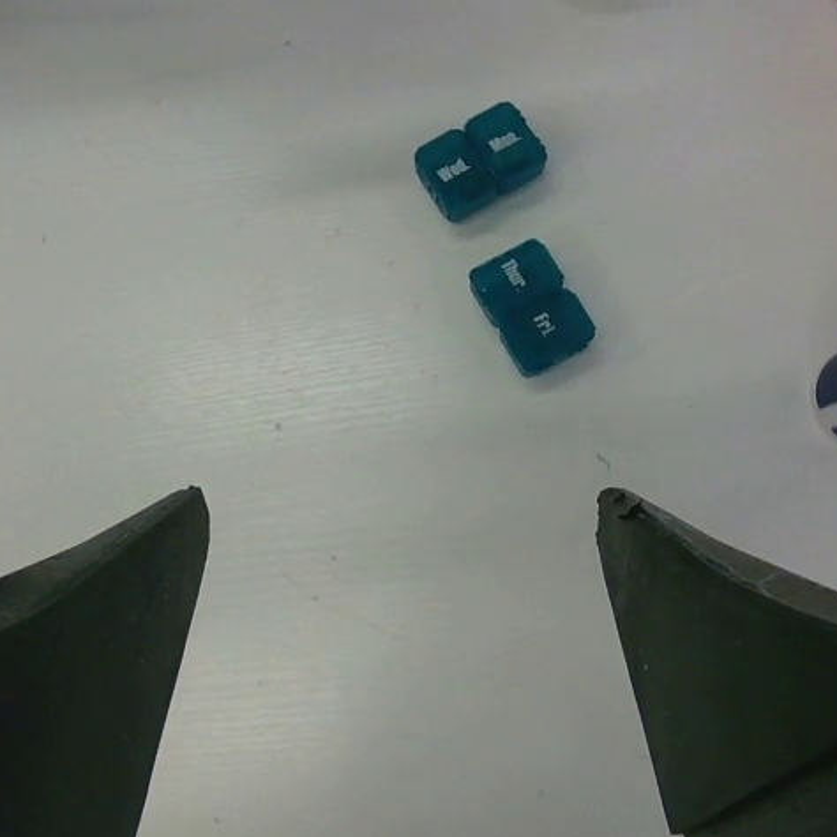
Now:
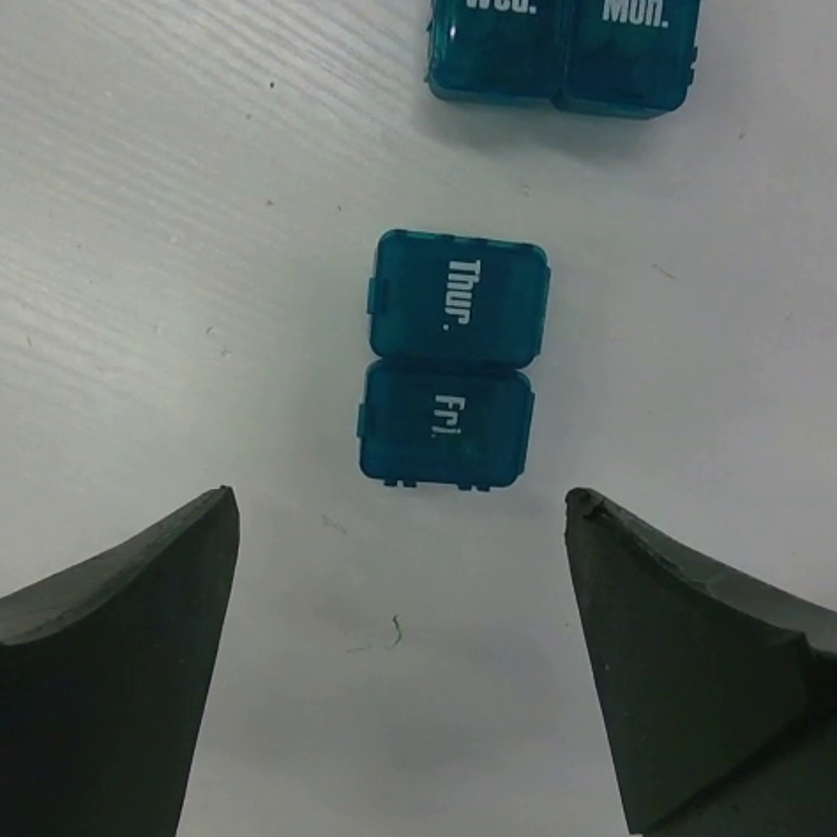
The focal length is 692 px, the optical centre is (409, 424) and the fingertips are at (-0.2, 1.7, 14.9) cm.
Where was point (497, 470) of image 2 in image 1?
[583, 334]
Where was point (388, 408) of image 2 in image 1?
[517, 336]
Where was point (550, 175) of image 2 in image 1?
[521, 221]
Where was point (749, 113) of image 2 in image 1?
[585, 144]
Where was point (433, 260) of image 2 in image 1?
[494, 269]
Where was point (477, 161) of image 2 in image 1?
[490, 236]
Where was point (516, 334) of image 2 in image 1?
[549, 275]
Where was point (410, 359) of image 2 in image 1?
[512, 310]
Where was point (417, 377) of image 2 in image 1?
[520, 315]
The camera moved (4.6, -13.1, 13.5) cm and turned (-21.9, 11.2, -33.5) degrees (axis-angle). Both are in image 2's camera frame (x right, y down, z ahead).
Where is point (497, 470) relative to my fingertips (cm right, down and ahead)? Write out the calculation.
In image 1: (583, 334)
Lens distortion: small
Corrected for the turn = (583, 334) rotated by (21.9, -11.2, 33.5) degrees = (561, 147)
Shift in y = 147 - 470 = -323 px
Pixels from centre = 147 - 424 = -277 px
Depth = (focal length * move down - pixels from centre * move ahead) / shift = (692 * (-13.1) - (-277) * 13.5) / (-323) = (-9065.2 - (-3739.5)) / (-323) = -5325.7 / (-323) = 16.5 cm
Right of the camera = (x - centre x) * depth / focal length = (497 - 409) * 16.5 / 692 = 2.1 cm
Down from the camera = (y - centre y) * depth / focal length = (470 - 424) * 16.5 / 692 = 1.1 cm
Offset = (right, down, depth) - fingertips = (2.1, 1.1, 16.5) - (-0.2, 1.7, 14.9) = (2.3, -0.6, 1.6) cm
Would the fingertips close on that exact spot? maybe
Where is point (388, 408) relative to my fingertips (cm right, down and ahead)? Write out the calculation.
In image 1: (517, 336)
Lens distortion: small
Corrected for the turn = (517, 336) rotated by (21.9, -11.2, 33.5) degrees = (506, 105)
Shift in y = 105 - 408 = -303 px
Pixels from centre = 105 - 424 = -319 px
Depth = (focal length * move down - pixels from centre * move ahead) / shift = (692 * (-13.1) - (-319) * 13.5) / (-303) = (-9065.2 - (-4306.5)) / (-303) = -4758.7 / (-303) = 15.7 cm
Right of the camera = (x - centre x) * depth / focal length = (388 - 409) * 15.7 / 692 = -0.5 cm
Down from the camera = (y - centre y) * depth / focal length = (408 - 424) * 15.7 / 692 = -0.4 cm
Offset = (right, down, depth) - fingertips = (-0.5, -0.4, 15.7) - (-0.2, 1.7, 14.9) = (-0.3, -2.1, 0.8) cm
Would the fingertips close on that exact spot? no
